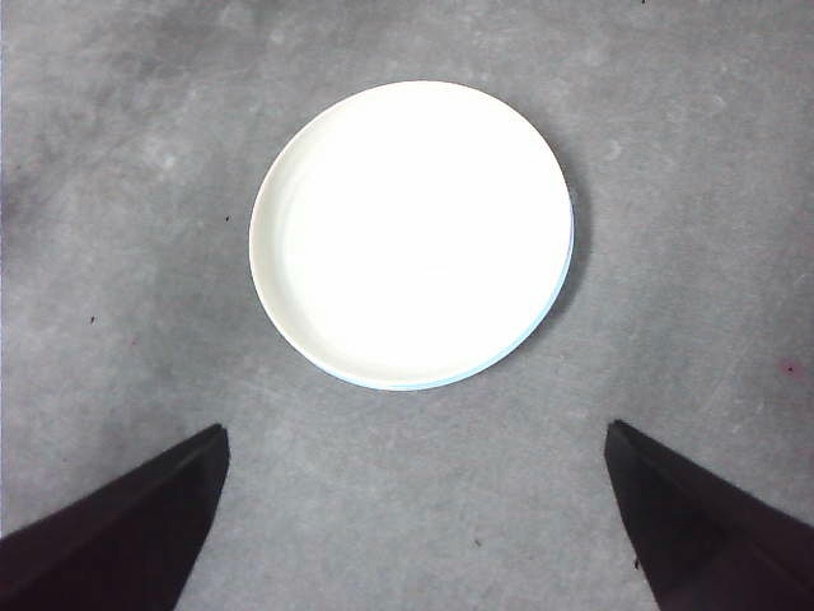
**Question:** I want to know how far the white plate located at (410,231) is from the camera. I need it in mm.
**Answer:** 384

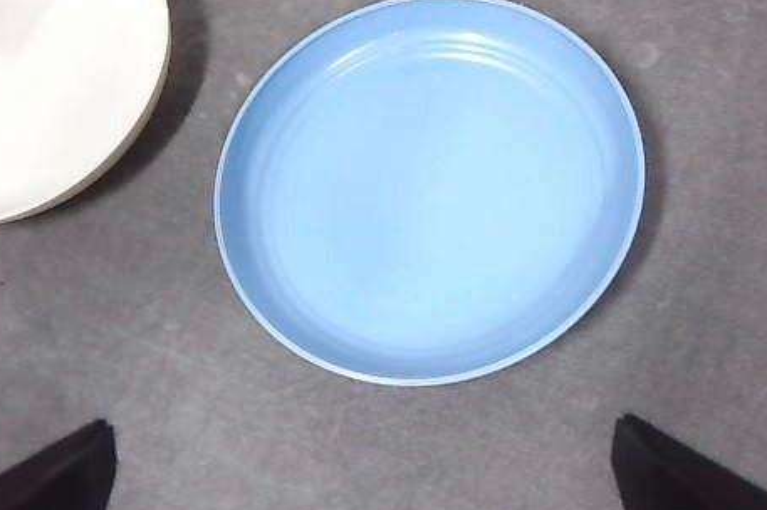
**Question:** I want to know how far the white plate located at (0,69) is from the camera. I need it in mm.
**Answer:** 458

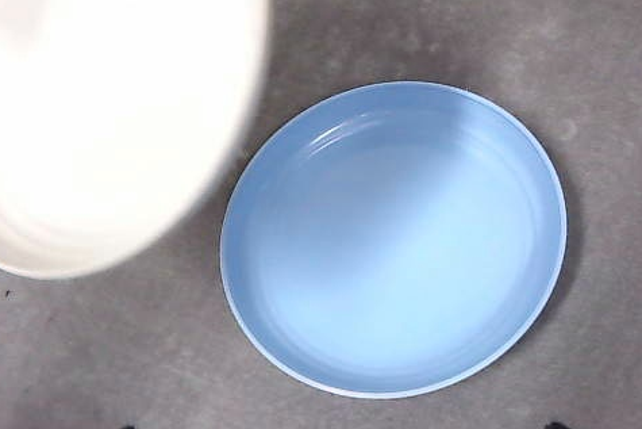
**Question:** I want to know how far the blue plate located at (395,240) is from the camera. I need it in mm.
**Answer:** 371

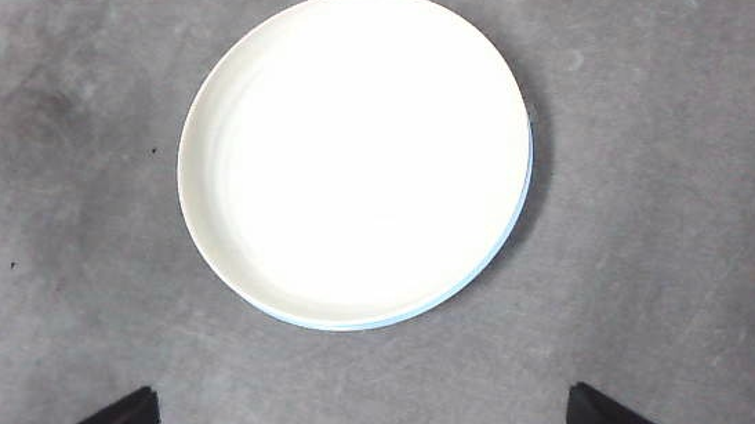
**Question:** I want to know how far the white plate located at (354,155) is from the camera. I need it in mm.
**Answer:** 379

